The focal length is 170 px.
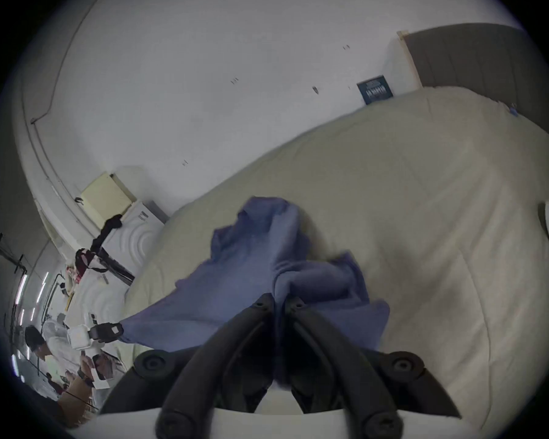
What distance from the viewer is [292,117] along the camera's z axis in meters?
0.84

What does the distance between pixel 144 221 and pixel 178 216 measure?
0.41m

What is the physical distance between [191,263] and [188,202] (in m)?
1.00

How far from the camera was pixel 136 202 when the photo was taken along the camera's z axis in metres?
1.19

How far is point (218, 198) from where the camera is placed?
0.84 metres

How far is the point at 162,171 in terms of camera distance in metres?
1.17

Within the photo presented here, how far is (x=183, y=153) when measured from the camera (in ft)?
3.46

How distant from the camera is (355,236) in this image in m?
0.25

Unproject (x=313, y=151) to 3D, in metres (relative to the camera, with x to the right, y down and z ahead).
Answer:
(0.137, -0.246, 0.581)

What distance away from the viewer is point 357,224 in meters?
0.26

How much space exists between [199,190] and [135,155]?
0.68m

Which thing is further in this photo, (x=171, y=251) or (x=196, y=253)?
(x=171, y=251)

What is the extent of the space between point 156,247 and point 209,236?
2.366 feet

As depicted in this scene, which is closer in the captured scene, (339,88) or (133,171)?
(339,88)

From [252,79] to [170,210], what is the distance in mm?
1292

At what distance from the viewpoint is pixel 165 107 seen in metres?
0.83

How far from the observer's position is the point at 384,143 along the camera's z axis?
0.36 m

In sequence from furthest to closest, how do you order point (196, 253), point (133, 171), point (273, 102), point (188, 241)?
point (133, 171) → point (273, 102) → point (188, 241) → point (196, 253)

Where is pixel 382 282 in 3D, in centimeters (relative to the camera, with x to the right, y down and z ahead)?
(13.3, 7.8, 17.9)

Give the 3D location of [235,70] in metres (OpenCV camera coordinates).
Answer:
(-0.216, -0.797, 0.688)

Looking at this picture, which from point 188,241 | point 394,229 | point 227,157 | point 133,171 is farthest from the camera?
point 133,171

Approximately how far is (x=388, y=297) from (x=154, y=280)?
803 millimetres

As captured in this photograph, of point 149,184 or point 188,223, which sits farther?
point 149,184
